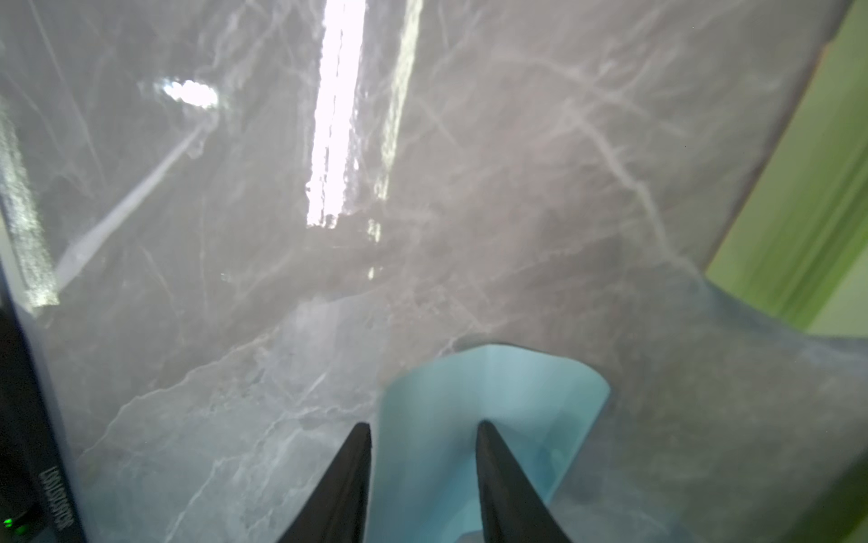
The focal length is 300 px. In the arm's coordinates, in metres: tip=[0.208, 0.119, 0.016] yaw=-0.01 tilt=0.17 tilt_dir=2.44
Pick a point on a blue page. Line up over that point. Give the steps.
Blue page: at (493, 399)
Where the gripper would land: (429, 421)
Gap right in the image ≈ 0.020 m
Gap up in the image ≈ 0.012 m
Image right, in the arm's axes = (cos(yaw), sin(yaw)) = (cos(-0.01), sin(-0.01)) = (1.000, -0.010)
Image up, in the arm's axes = (-sin(yaw), cos(yaw)) = (0.010, 1.000)
Move = gap right × image right + gap up × image up = 0.020 × (1.000, -0.010) + 0.012 × (0.010, 1.000) = (0.020, 0.012) m
New position = tip + move = (0.208, 0.119) + (0.020, 0.012) = (0.228, 0.131) m
Length of the move = √(0.020² + 0.012²) = 0.023 m
Lined up to begin with (within 0.02 m)? 0.023 ≥ 0.02, so no
